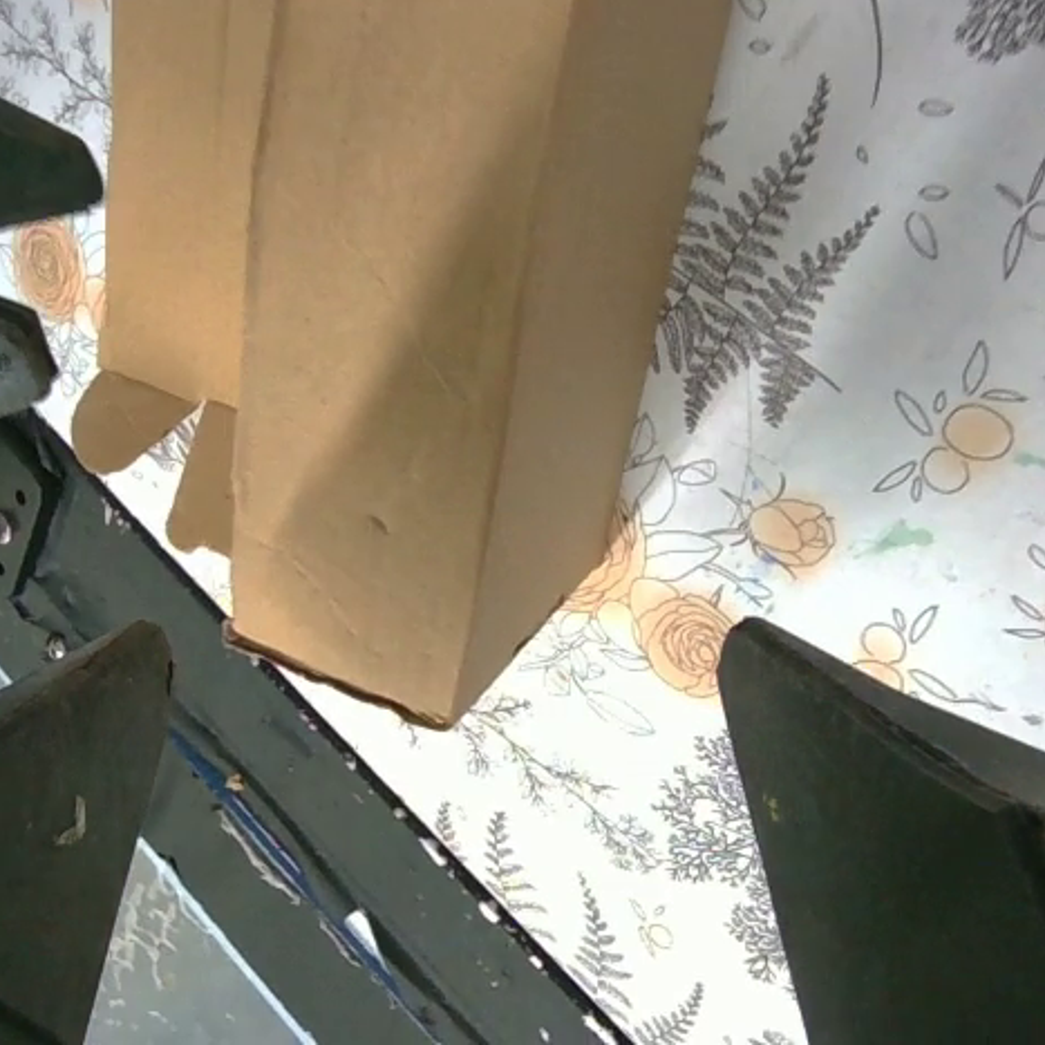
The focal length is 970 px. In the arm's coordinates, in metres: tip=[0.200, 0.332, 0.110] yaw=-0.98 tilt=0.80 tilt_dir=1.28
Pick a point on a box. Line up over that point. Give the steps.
Box: at (403, 137)
Going straight down, the gripper lands at: (499, 604)
Gap right in the picture ≈ -0.012 m
Gap up in the picture ≈ 0.073 m
Picture right, in the arm's axes = (cos(yaw), sin(yaw)) = (cos(-0.98), sin(-0.98)) = (0.557, -0.830)
Picture up, in the arm's axes = (-sin(yaw), cos(yaw)) = (0.830, 0.557)
Move = gap right * picture right + gap up * picture up = -0.012 * (0.557, -0.830) + 0.073 * (0.830, 0.557) = (0.054, 0.051) m
Goal = tip + move = (0.200, 0.332) + (0.054, 0.051) = (0.254, 0.383) m
Distance to move = sqrt(0.054^2 + 0.051^2) = 0.074 m
Already lined up (within 0.02 m)? 0.074 >= 0.02, so no
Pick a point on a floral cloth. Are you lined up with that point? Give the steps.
Floral cloth: at (1003, 453)
Going straight down, the gripper lands at: (499, 604)
Gap right in the picture ≈ 0.065 m
Gap up in the picture ≈ 0.016 m
Picture right, in the arm's axes = (cos(yaw), sin(yaw)) = (cos(-0.98), sin(-0.98)) = (0.557, -0.830)
Picture up, in the arm's axes = (-sin(yaw), cos(yaw)) = (0.830, 0.557)
Move = gap right * picture right + gap up * picture up = 0.065 * (0.557, -0.830) + 0.016 * (0.830, 0.557) = (0.049, -0.045) m
Goal = tip + move = (0.200, 0.332) + (0.049, -0.045) = (0.249, 0.287) m
Distance to move = sqrt(0.049^2 + (-0.045)^2) = 0.067 m
Lined up (within 0.02 m)? 0.067 >= 0.02, so no
